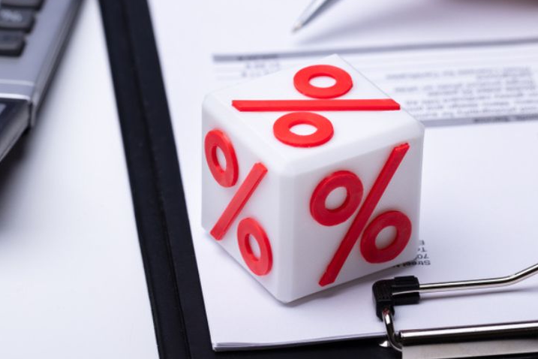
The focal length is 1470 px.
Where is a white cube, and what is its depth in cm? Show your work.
Position in the image: (311, 177)
Endpoints: (244, 83), (377, 270)
Apparent size = √((377 - 244)² + (270 - 83)²) = 229 px
Physical size ≈ 5.7 cm
Distance = focal length × physical size / apparent size = 1470 × 5.7 / 229 = 36.6 cm
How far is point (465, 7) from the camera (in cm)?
47.9
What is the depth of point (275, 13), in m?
0.474
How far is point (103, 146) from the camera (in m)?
0.426
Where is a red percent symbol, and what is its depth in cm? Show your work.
Position in the image: (314, 105)
Endpoints: (238, 110), (395, 101)
Apparent size = √((395 - 238)² + (110 - 101)²) = 157 px
Physical size ≈ 3.9 cm
Distance = focal length × physical size / apparent size = 1470 × 3.9 / 157 = 36.5 cm
